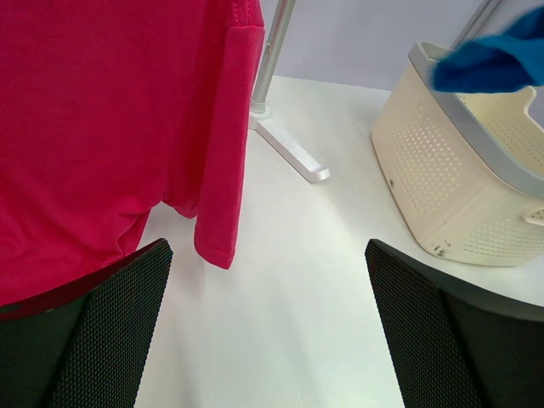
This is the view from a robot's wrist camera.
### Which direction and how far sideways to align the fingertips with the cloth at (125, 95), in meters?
0.109 meters to the left.

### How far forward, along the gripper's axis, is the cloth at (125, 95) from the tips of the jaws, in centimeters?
13.8 centimeters.

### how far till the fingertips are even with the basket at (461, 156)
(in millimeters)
261 millimeters.

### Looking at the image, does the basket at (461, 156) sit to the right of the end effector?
Yes.

